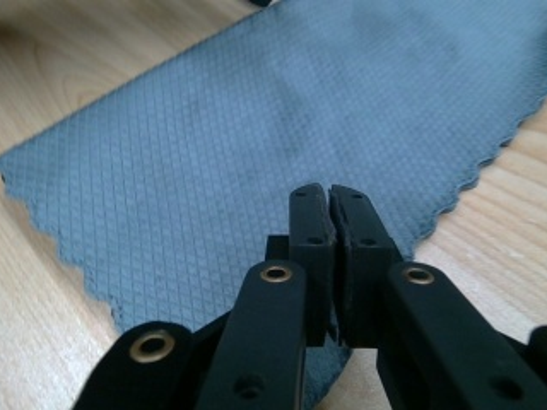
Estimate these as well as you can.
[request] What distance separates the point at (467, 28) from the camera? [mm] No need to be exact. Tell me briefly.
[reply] Looks like 163 millimeters.
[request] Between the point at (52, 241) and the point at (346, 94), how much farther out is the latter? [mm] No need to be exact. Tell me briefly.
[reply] About 24 millimeters.
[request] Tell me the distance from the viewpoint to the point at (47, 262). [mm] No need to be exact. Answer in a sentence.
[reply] I'd estimate 119 millimeters.
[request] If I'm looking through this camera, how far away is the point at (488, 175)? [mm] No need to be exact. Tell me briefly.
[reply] Estimated at 128 millimeters.
